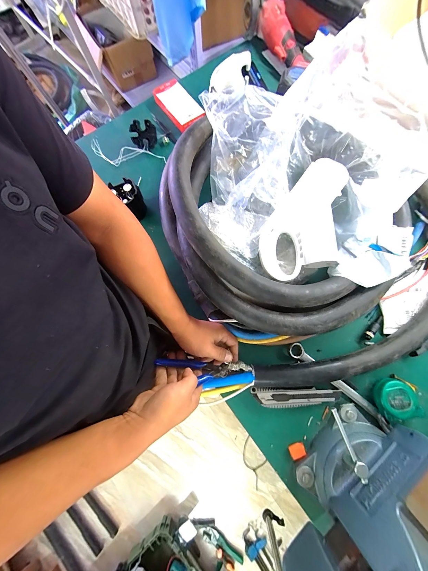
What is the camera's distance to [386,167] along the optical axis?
0.412 m

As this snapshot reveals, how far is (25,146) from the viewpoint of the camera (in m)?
0.169

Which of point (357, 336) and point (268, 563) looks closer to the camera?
point (357, 336)

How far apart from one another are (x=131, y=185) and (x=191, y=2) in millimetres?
525

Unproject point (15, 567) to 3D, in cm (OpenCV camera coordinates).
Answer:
(-97.1, 137.6, 105.3)

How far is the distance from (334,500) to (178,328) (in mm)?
359

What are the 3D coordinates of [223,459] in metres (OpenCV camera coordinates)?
(0.048, 0.934, 1.153)

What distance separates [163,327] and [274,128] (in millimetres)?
436

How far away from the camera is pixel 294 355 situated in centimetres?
42.3

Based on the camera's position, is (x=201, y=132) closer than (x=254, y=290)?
No

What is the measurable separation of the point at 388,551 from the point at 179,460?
1173 millimetres

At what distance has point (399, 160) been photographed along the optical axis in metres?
0.405

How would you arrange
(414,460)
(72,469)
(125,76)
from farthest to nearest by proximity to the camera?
(125,76), (414,460), (72,469)

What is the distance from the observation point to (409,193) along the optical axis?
0.379 meters

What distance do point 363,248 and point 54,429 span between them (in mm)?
541

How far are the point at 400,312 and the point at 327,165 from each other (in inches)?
13.40

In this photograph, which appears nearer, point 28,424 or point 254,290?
point 28,424

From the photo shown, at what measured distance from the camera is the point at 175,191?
34.8 cm

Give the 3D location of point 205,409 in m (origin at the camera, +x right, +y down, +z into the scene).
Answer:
(-0.049, 0.705, 1.206)

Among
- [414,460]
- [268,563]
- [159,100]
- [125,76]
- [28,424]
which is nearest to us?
[28,424]

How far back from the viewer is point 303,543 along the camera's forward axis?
0.313 m

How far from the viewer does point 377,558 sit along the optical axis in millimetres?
249

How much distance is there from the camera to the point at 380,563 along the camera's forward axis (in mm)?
244
